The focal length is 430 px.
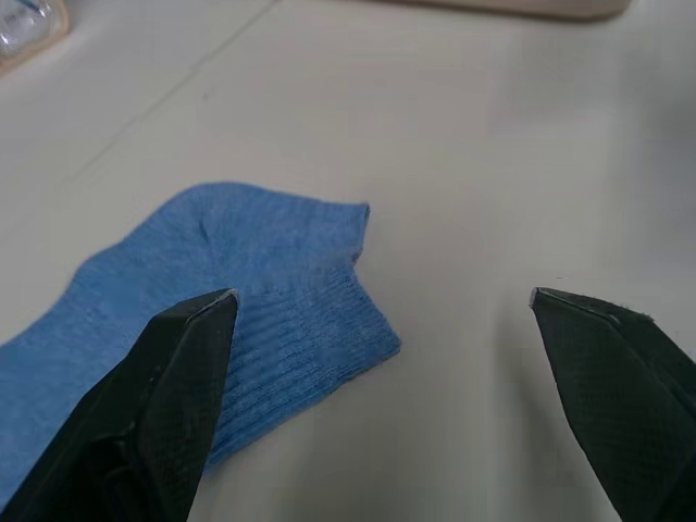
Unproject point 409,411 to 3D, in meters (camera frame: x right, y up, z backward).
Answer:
(0.016, -0.039, -0.113)

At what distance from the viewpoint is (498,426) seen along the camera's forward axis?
0.355 feet

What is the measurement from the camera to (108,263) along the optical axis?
0.149m

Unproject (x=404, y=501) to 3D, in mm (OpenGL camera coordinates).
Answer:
(13, -56, -100)

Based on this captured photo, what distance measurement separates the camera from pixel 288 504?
0.102 meters

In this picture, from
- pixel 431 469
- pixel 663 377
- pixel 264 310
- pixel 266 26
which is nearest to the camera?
pixel 663 377

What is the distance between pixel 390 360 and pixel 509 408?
3.3cm

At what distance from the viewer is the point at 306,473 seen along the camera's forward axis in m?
0.106

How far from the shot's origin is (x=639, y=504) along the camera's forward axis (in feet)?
0.215

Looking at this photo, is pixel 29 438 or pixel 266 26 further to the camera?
pixel 266 26

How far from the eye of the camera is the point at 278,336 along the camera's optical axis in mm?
125

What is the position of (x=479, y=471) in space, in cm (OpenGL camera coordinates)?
(3.1, -5.0, -10.2)

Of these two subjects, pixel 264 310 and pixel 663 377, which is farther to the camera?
pixel 264 310

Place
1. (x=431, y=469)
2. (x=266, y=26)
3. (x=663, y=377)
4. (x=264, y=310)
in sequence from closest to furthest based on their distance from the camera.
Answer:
(x=663, y=377) < (x=431, y=469) < (x=264, y=310) < (x=266, y=26)

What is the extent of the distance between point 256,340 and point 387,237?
57 mm

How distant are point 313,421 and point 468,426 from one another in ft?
0.130

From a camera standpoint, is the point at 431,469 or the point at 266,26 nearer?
the point at 431,469

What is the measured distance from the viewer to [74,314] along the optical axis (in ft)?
0.454

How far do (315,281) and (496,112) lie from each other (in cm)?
11.8

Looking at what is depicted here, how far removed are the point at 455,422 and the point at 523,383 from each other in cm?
2.2

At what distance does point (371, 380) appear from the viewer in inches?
4.66

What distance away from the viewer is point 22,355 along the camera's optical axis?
0.132m

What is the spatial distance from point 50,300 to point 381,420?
0.121m
